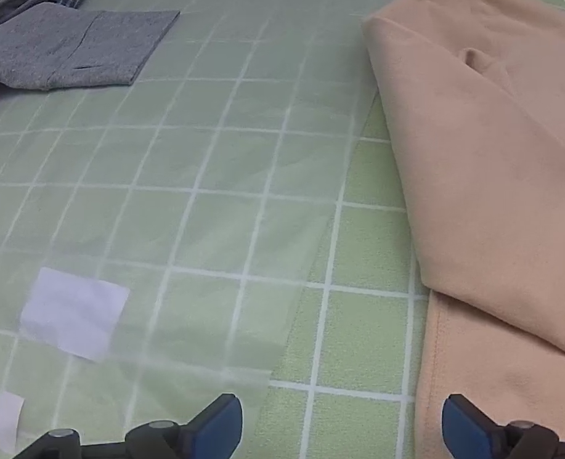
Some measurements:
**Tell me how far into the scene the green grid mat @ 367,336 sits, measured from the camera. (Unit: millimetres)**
191

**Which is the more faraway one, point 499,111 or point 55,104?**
point 55,104

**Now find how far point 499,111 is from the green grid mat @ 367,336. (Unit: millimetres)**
135

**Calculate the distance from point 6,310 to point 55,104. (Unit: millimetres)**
162

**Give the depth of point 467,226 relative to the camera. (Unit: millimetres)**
192

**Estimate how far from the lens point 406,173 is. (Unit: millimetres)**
206

